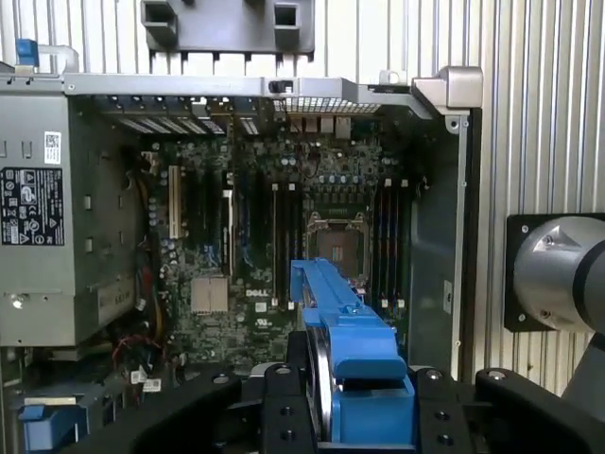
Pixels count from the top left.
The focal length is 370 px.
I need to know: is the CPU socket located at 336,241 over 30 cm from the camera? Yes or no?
yes

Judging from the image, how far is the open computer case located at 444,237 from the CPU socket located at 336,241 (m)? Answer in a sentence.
The open computer case located at 444,237 and the CPU socket located at 336,241 sit about 0.139 m from each other.

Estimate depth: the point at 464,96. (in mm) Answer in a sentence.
The point at 464,96 is at a depth of 306 mm.

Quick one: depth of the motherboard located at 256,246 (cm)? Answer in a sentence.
From where the picture was taken, the motherboard located at 256,246 is about 45.8 cm away.

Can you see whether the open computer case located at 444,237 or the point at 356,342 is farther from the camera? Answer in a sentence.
Between the open computer case located at 444,237 and the point at 356,342, the more distant from the lens is the open computer case located at 444,237.

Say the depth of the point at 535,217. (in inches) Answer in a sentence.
From where the picture was taken, the point at 535,217 is about 19.1 in away.

